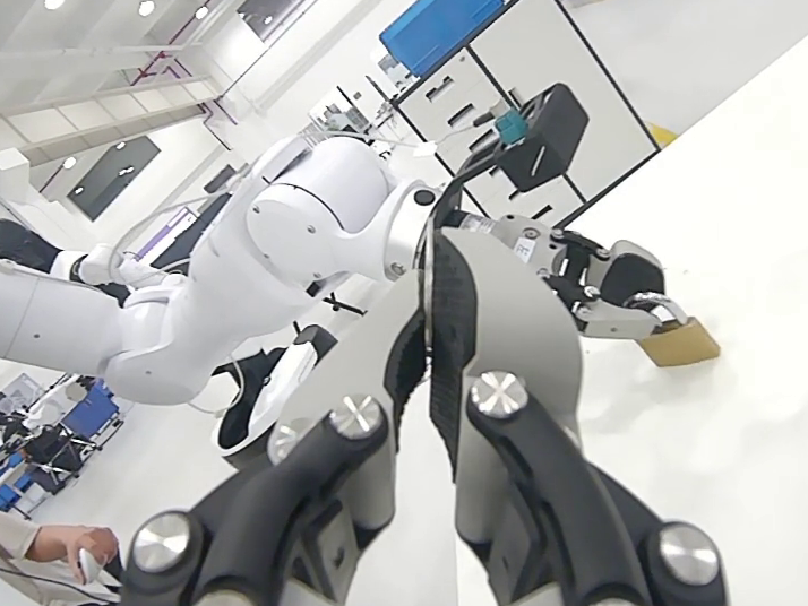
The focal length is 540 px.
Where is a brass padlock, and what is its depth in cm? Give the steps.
Pixel: (687, 343)
Edge pixels: (647, 353), (711, 336)
Span in pixels = √((711 − 647)² + (353 − 336)²) = 66 px
True span ≈ 4.0 cm
Depth = focal length × true span ÷ span in pixels = 540 × 4.0 ÷ 66 = 32.7 cm
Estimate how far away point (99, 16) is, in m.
5.005
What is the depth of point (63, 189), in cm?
545.1
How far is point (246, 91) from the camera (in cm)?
568.9
